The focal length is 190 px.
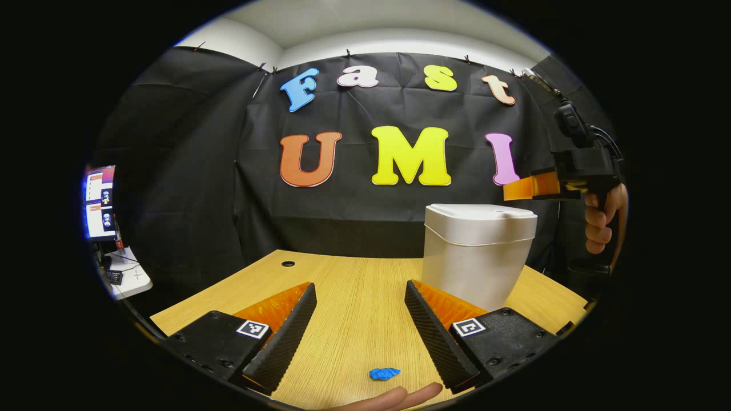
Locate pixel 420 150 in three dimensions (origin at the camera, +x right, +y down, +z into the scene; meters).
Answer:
(0.232, -0.278, 0.695)

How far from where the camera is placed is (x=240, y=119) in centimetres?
68.2

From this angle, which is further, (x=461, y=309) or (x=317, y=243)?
(x=317, y=243)

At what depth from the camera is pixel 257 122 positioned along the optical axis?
70.9 centimetres

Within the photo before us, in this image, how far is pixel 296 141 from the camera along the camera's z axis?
28.26 inches

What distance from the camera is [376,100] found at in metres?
0.70

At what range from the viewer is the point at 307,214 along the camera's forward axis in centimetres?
71.6

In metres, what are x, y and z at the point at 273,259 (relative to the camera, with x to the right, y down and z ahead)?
(-0.335, 0.211, 0.598)

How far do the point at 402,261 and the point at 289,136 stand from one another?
76.9 centimetres

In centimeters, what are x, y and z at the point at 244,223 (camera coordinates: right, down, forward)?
(-54.5, 7.2, 70.5)

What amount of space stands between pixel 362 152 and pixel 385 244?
0.43m

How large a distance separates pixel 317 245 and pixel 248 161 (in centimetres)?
55.6

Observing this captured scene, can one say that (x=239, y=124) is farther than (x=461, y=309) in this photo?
Yes

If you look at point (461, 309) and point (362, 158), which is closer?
point (461, 309)

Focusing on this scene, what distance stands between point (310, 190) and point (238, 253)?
19.68 inches

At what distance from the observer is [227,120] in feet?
1.98

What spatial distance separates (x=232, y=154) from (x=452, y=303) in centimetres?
97.9

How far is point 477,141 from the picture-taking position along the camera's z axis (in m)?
0.68

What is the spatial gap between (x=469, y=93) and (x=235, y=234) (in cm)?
145.9

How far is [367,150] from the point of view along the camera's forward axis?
0.71 metres

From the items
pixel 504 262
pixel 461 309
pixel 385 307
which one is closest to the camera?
pixel 461 309

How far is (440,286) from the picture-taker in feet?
0.83

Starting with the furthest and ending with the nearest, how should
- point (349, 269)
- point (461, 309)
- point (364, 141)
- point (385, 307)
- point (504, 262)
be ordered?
point (364, 141)
point (349, 269)
point (385, 307)
point (504, 262)
point (461, 309)
